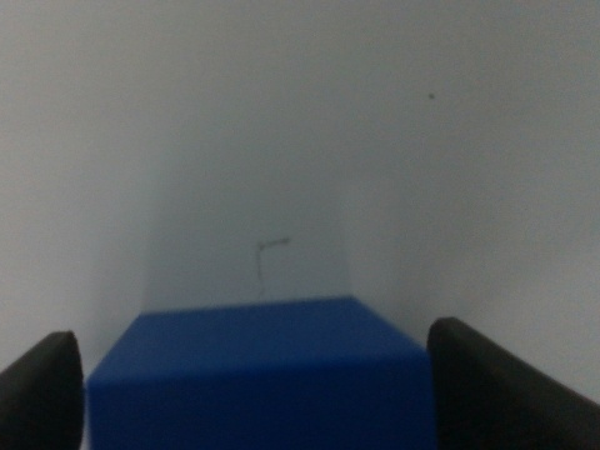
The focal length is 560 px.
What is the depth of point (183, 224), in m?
0.145
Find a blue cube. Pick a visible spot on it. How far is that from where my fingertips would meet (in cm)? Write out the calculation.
Where the fingertips would meet: pixel (263, 363), depth ≈ 11.9 cm
Blue cube: pixel (259, 374), depth ≈ 10.3 cm
Forward = object depth - fingertip depth = 10.3 - 11.9 = -1.6 cm
Right of the fingertips ≈ -0.1 cm
Down from the fingertips ≈ -0.2 cm
Straight-line distance = sqrt(forward^2 + right^2 + down^2) = sqrt((-1.6)^2 + (-0.1)^2 + (-0.2)^2) = 1.6 cm
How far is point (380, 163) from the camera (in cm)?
14.6
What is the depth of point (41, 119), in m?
0.145
